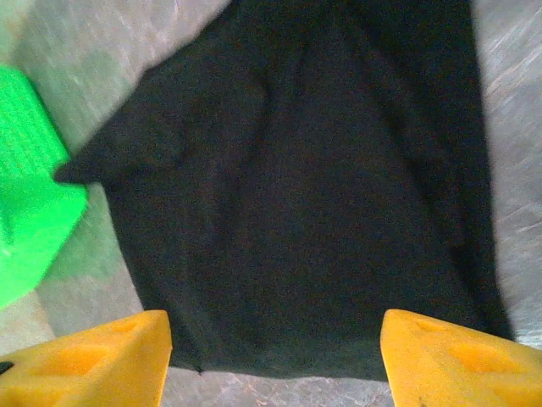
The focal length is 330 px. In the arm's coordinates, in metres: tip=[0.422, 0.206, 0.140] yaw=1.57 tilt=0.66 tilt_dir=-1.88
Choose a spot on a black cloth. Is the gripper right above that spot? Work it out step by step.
Black cloth: pixel (292, 170)
Spot straight below the gripper: (392, 225)
Error right in the image ≈ -0.060 m
Error up in the image ≈ 0.024 m
Image right, in the arm's axes = (cos(yaw), sin(yaw)) = (cos(1.57), sin(1.57)) = (0.001, 1.000)
Image up, in the arm's axes = (-sin(yaw), cos(yaw)) = (-1.000, 0.001)
Move = error right × image right + error up × image up = -0.060 × (0.001, 1.000) + 0.024 × (-1.000, 0.001) = (-0.024, -0.060) m
Goal = tip + move = (0.422, 0.206) + (-0.024, -0.060) = (0.398, 0.146) m
Length of the move = √((-0.024)² + (-0.060)²) = 0.065 m
Lined up (within 0.02 m)? 0.065 ≥ 0.02, so no
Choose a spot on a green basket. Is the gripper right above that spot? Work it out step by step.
Green basket: pixel (42, 211)
Spot straight below the gripper: (392, 225)
Error right in the image ≈ -0.324 m
Error up in the image ≈ -0.037 m, ignoring height (the point only appears above the landing spot because of the viewpoint)
Image right, in the arm's axes = (cos(yaw), sin(yaw)) = (cos(1.57), sin(1.57)) = (0.001, 1.000)
Image up, in the arm's axes = (-sin(yaw), cos(yaw)) = (-1.000, 0.001)
Move = error right × image right + error up × image up = -0.324 × (0.001, 1.000) + (-0.037) × (-1.000, 0.001) = (0.037, -0.324) m
Goal = tip + move = (0.422, 0.206) + (0.037, -0.324) = (0.459, -0.118) m
Length of the move = √(0.037² + (-0.324)²) = 0.326 m
Lined up (within 0.02 m)? 0.326 ≥ 0.02, so no
